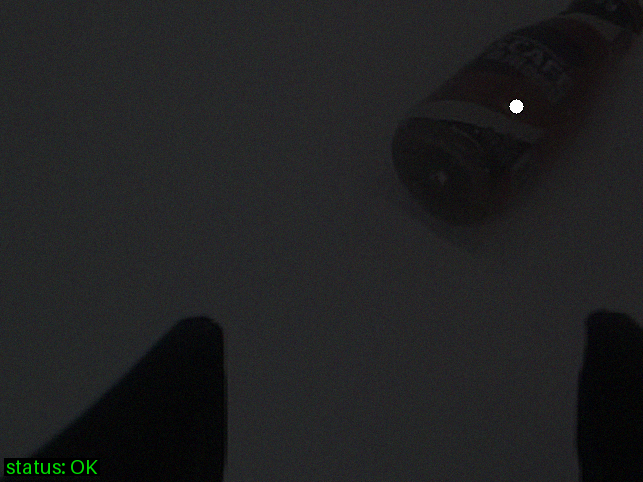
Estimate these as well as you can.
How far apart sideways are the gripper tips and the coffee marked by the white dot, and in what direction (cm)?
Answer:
Roughly 5.0 centimeters to the right for the coffee marked by the white dot.
